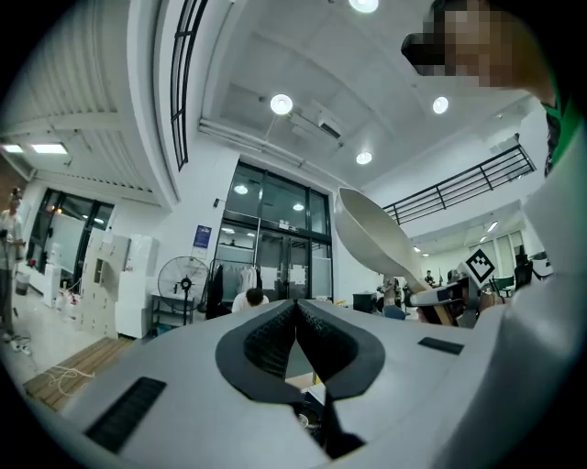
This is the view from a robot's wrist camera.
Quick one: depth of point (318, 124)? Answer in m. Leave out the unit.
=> 3.05
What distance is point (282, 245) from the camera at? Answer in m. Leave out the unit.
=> 4.02
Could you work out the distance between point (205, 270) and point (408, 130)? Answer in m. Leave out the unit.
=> 7.01
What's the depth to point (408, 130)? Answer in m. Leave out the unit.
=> 3.28
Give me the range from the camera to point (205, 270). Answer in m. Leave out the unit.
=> 2.37
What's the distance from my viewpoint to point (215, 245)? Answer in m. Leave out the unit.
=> 2.78
